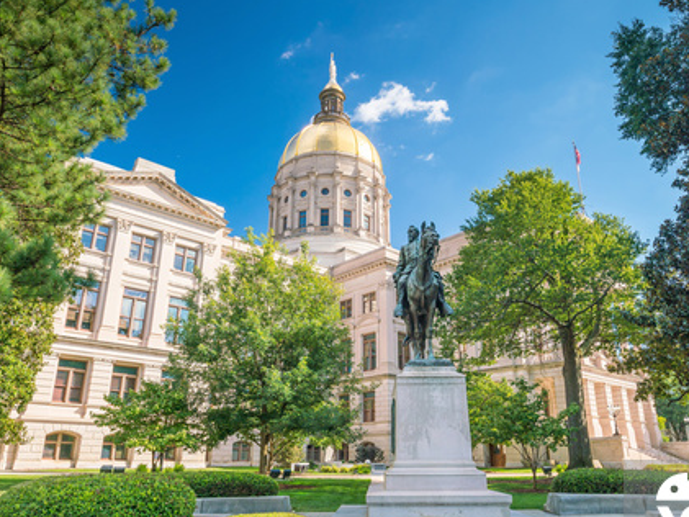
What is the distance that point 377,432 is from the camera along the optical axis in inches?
1655

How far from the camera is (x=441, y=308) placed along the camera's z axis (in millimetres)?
11546

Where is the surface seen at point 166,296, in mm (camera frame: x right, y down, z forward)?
(-12482, 2736, 38785)

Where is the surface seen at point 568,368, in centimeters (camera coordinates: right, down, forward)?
(898, 443, 2141)

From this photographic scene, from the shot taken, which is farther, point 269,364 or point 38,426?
point 38,426

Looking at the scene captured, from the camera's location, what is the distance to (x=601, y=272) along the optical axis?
2069cm

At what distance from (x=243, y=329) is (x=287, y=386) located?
3183mm

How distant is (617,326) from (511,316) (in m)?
4.01

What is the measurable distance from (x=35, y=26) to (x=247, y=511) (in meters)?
9.39

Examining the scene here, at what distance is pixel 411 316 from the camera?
452 inches

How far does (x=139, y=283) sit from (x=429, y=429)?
105 ft

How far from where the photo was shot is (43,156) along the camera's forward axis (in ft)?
30.8

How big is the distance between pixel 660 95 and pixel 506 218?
8.84 m

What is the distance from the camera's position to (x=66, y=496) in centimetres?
697

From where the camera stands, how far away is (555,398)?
3894 centimetres

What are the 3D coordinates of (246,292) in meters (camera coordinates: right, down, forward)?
(-4.16, 1.45, 23.41)

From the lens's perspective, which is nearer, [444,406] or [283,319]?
[444,406]

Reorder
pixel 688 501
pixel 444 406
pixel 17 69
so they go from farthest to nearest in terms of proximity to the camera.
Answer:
pixel 444 406 → pixel 17 69 → pixel 688 501

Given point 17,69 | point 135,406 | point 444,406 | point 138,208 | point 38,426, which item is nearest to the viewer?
point 17,69

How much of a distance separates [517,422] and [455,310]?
4.90 metres

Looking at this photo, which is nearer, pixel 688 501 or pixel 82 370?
pixel 688 501

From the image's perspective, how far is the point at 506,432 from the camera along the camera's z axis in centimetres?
1829

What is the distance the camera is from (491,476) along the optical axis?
25.9m
